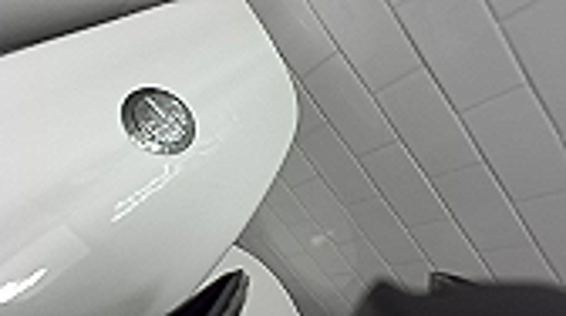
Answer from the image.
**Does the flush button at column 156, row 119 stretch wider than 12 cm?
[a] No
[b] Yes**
[a]

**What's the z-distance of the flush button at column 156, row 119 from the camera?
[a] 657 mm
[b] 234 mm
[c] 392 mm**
[b]

